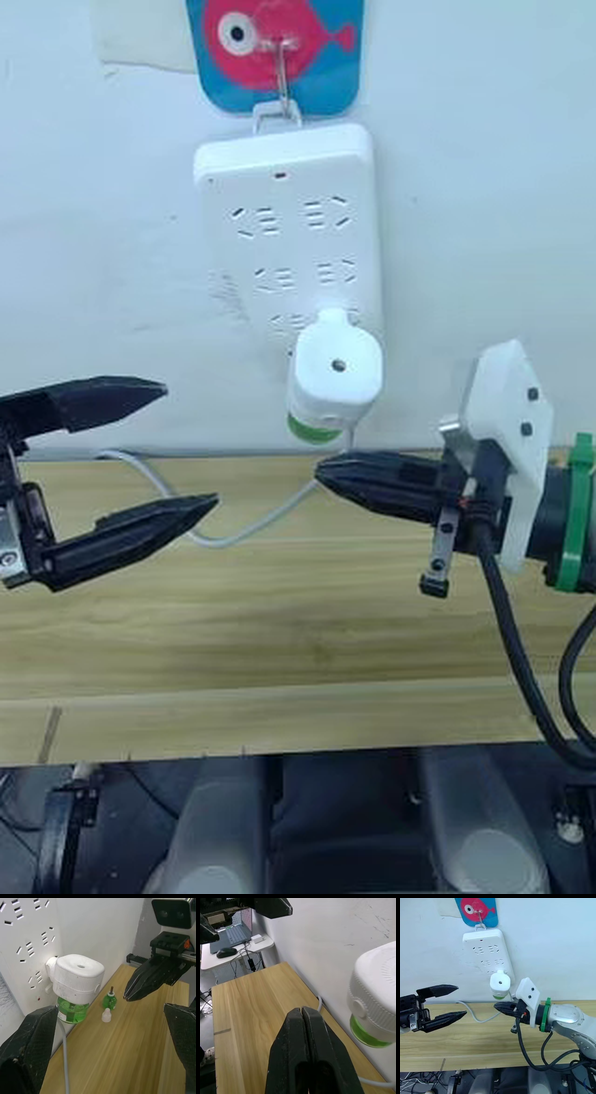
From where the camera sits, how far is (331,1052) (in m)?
0.063

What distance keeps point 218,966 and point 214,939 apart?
0.725m

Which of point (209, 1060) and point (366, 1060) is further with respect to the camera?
point (209, 1060)

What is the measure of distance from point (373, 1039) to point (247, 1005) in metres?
0.405

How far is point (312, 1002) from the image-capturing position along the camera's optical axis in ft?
1.484

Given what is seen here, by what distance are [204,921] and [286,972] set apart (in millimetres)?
480

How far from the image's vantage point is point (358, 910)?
22.7 centimetres

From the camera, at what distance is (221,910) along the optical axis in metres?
0.155

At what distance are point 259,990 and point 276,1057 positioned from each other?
47.5 centimetres

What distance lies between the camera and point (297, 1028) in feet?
0.236

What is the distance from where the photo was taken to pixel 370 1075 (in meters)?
0.301

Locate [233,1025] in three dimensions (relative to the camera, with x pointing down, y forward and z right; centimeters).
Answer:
(8.0, 42.0, -17.5)

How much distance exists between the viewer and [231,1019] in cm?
43.8

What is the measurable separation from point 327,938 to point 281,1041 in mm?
294

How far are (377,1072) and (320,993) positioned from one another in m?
0.228

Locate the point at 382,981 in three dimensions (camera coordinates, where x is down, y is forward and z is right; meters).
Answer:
(-0.009, 0.098, 0.051)

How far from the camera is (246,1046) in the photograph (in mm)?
367

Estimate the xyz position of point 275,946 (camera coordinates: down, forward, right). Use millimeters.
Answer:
(-247, 796, -111)

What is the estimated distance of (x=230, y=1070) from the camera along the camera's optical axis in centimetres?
32.6

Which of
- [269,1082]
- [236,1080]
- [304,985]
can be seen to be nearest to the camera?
[269,1082]

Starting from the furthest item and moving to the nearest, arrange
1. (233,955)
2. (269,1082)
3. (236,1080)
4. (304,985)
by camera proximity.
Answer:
(233,955) > (304,985) > (236,1080) > (269,1082)

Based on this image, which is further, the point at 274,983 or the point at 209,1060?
the point at 209,1060
